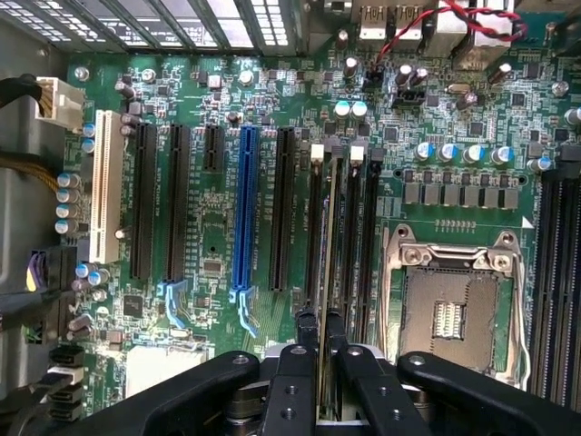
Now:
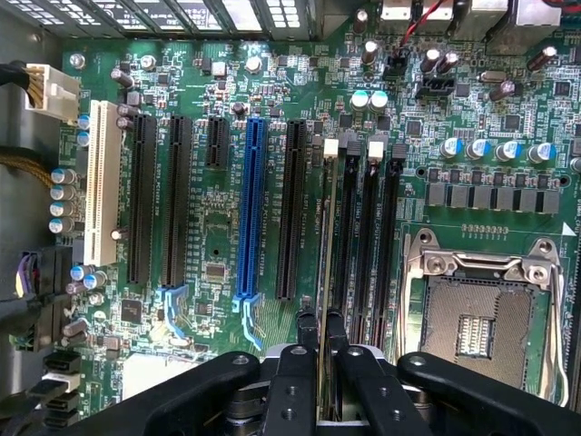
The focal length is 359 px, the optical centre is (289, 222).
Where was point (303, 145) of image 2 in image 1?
[292, 150]
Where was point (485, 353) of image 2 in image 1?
[458, 335]
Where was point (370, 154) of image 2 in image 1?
[352, 158]
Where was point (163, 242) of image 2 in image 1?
[164, 240]
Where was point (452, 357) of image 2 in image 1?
[429, 340]
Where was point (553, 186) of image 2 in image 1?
[513, 185]
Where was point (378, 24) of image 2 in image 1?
[357, 43]
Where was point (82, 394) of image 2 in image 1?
[85, 387]
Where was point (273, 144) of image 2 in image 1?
[265, 150]
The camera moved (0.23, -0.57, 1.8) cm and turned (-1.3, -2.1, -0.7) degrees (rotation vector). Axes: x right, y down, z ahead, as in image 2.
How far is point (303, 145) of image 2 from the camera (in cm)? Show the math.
Same point in image 1: (292, 150)
Lens distortion: small
With the camera's turn undone = (292, 150) rotated by (1.3, 2.1, 0.7) degrees = (306, 142)
Parallax in x = 306 - 303 = 3 px, too small to triangulate
Depth by eye ≈ 17.9 cm
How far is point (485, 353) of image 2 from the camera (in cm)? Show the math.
Same point in image 1: (458, 335)
Lens distortion: small
With the camera's turn undone = (458, 335) rotated by (1.3, 2.1, 0.7) degrees = (472, 330)
Parallax in y = 330 - 353 = -23 px
Pixels from centre = 330 - 222 = 108 px
Depth = (focal length * move down - pixels from centre * move ahead) / parallax = (359 * (-0.57) - 108 * 1.8) / (-23) = (-204.63 - 194.4) / (-23) = -399.03 / (-23) = 17.3 cm
